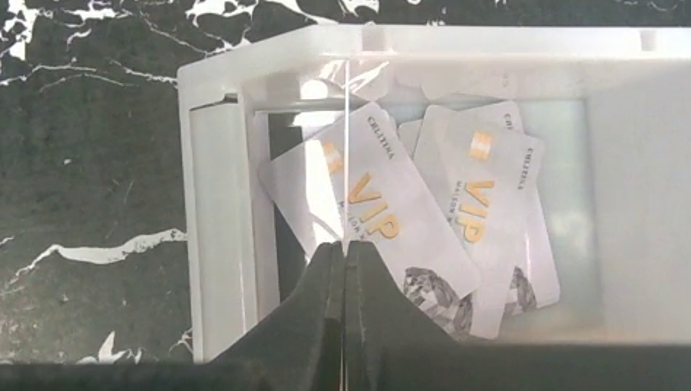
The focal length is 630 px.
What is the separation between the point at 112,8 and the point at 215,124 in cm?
7.5

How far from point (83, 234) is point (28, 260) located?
0.069 feet

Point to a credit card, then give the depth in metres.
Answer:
(346, 167), 0.244 metres

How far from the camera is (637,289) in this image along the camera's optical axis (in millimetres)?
244

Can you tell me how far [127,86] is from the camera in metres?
0.24

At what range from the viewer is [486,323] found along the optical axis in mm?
257

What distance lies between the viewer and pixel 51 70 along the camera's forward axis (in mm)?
233

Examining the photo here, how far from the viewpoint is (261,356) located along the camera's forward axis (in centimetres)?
7.9

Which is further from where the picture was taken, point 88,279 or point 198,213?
point 88,279

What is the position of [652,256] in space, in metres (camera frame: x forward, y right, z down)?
(0.235, 0.115, 0.023)

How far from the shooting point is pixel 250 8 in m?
0.25

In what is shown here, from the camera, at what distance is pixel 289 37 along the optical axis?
17.9 cm

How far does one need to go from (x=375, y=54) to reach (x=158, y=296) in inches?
4.98

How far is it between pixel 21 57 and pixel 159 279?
0.315 feet

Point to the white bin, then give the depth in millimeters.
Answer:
(669, 196), 224 millimeters

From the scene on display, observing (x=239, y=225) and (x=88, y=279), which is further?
(x=88, y=279)

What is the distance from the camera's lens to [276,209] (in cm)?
24.4

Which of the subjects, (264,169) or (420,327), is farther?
(264,169)

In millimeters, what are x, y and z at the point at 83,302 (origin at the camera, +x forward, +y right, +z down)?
(233, -96, 39)
